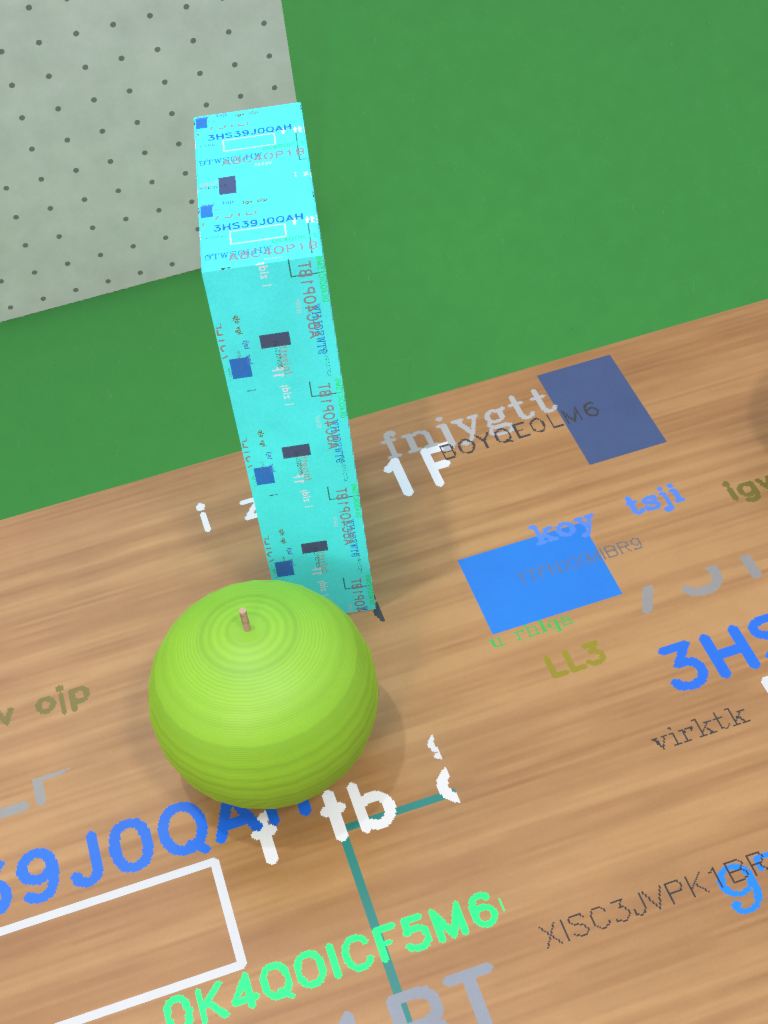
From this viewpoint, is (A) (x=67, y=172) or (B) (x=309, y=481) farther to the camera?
(A) (x=67, y=172)

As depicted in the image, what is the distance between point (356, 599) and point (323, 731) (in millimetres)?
103

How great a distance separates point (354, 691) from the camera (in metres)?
0.507

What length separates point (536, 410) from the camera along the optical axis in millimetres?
669

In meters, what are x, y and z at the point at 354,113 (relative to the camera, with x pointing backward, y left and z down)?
(-2.282, 0.045, -0.613)

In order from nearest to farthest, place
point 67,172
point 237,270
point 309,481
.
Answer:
point 237,270
point 309,481
point 67,172

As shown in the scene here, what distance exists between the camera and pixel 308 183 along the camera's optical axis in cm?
49.2

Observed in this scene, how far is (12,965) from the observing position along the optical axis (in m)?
0.510

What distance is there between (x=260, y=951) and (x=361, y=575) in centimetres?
15.1

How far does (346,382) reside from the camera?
6.149ft

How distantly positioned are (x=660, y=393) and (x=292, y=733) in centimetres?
26.7

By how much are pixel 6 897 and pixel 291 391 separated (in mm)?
207

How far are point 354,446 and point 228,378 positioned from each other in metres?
0.169

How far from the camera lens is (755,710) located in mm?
552

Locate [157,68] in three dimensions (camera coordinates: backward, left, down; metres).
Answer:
(-1.823, 0.279, -0.546)

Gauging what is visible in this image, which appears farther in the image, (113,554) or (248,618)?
(113,554)

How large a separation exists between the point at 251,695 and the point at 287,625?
2.8 cm

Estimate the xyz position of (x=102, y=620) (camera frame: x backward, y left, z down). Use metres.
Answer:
(-0.609, 0.116, 0.045)

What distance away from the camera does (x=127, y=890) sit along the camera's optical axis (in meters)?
0.525

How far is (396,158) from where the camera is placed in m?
2.192

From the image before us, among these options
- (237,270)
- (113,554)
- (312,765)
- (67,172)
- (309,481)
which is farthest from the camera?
(67,172)

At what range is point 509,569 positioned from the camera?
1.994 ft

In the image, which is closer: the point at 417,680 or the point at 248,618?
the point at 248,618
